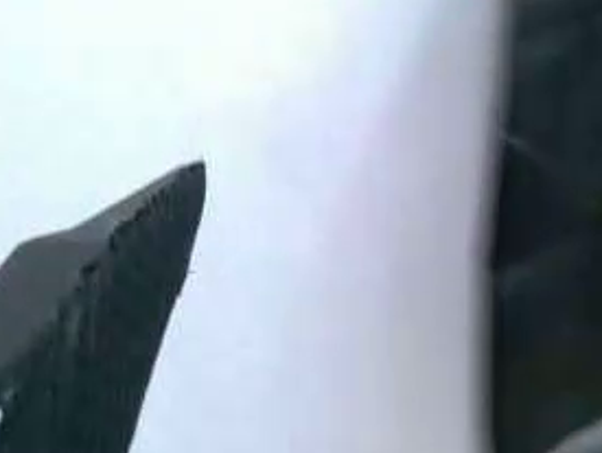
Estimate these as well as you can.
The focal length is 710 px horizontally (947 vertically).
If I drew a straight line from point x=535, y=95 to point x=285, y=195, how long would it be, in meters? 0.161 m
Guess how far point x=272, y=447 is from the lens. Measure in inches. 19.7 in
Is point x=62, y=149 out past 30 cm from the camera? yep
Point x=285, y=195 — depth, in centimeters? 44.3 cm
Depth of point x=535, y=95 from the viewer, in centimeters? 35.6 cm
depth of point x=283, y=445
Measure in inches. 19.6 in
